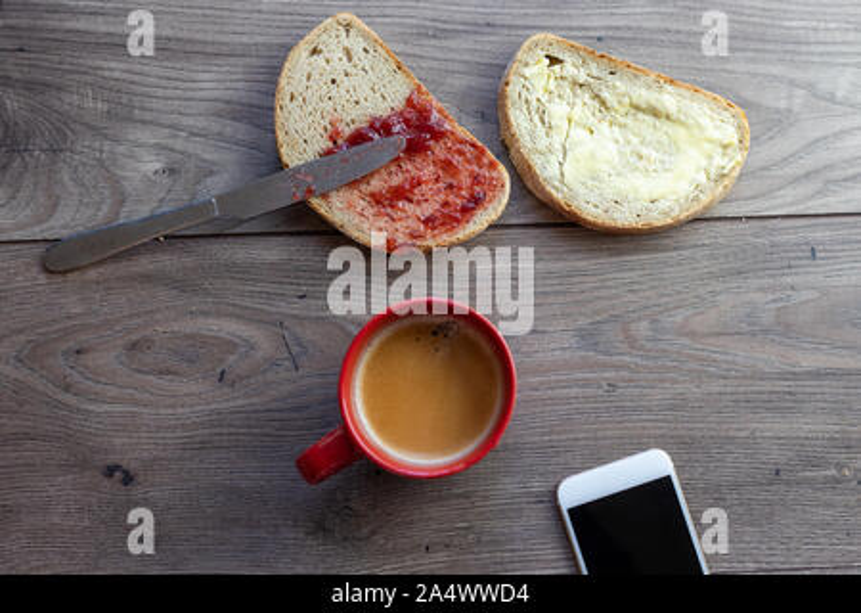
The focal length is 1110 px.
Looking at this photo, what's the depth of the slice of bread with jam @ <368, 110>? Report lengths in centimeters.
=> 61.5 centimeters
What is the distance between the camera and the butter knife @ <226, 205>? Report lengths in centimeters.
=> 59.7 centimeters
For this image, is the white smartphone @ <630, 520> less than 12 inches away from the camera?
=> no
